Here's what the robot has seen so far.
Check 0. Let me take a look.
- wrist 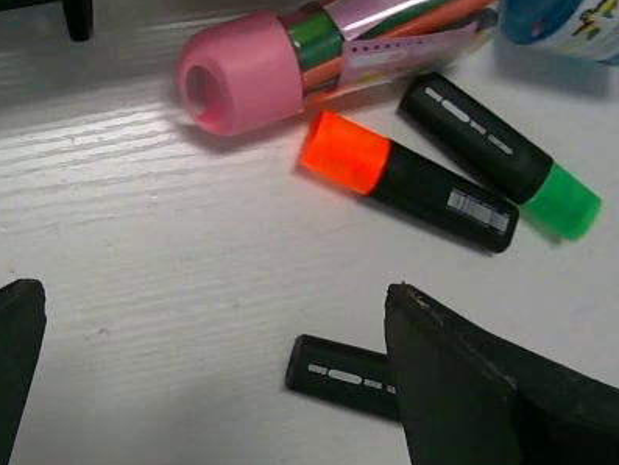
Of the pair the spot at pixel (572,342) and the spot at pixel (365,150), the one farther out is the spot at pixel (572,342).
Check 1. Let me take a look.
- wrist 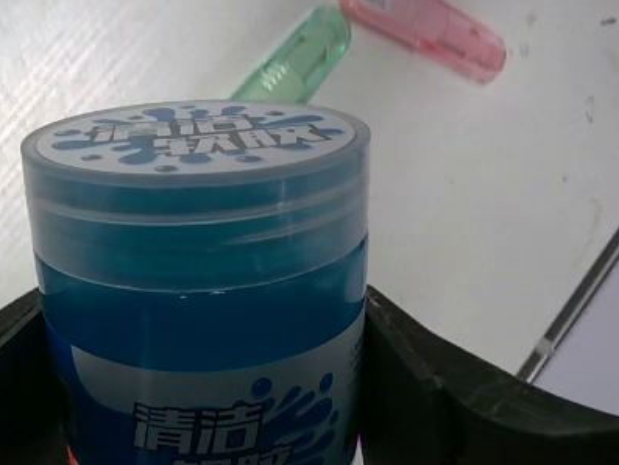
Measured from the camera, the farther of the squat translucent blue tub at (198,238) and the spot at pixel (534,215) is the spot at pixel (534,215).
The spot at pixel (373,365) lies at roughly 11.7 cm from the camera.
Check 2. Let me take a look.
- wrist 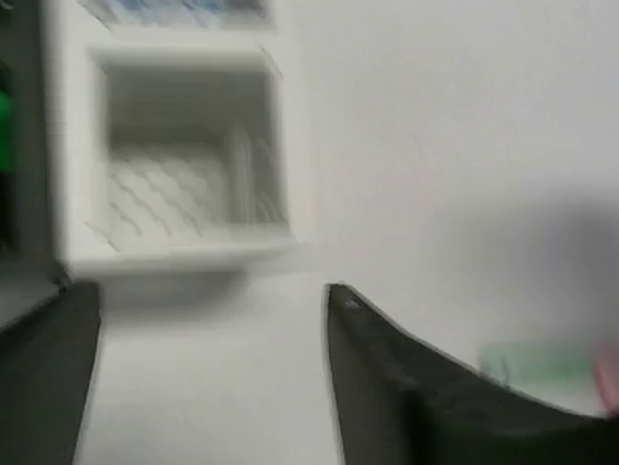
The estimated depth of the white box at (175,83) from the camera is 28.1 cm.
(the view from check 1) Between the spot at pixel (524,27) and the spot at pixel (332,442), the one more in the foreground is the spot at pixel (332,442).
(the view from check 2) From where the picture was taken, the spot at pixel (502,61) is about 47.0 cm away.
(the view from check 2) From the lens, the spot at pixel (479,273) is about 44.0 cm away.
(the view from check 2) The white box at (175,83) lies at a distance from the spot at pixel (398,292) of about 21.2 cm.
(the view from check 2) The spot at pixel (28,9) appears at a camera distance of 22.9 cm.
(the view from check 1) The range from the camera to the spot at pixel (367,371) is 12.3 cm.
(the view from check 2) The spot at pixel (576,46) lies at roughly 49.7 cm from the camera.
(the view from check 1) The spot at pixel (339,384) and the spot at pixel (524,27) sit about 26.2 cm from each other.
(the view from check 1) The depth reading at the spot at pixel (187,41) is 25.9 cm.
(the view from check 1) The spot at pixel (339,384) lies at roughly 10.9 cm from the camera.
